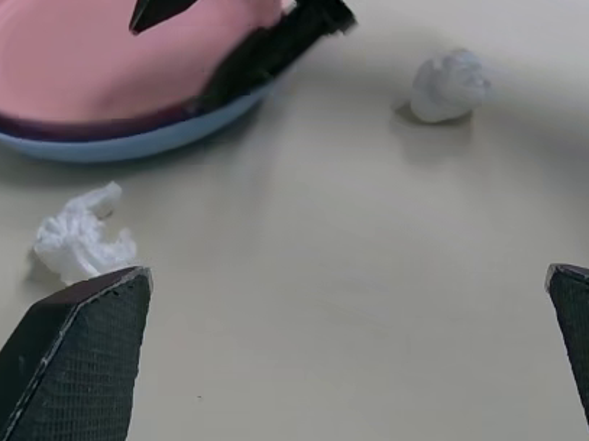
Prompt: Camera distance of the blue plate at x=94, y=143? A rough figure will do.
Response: ~10 in

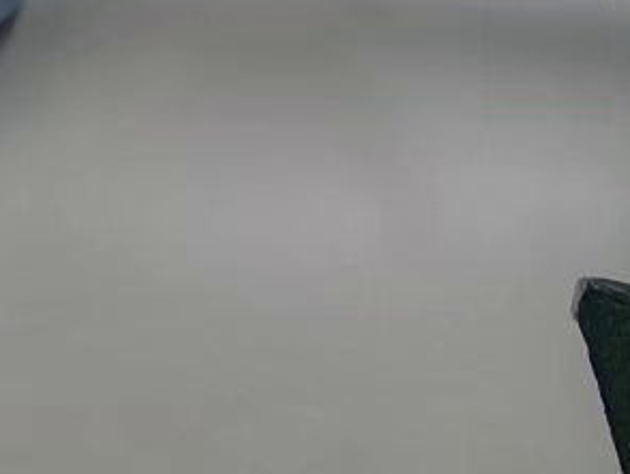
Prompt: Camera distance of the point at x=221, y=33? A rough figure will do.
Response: ~12 in

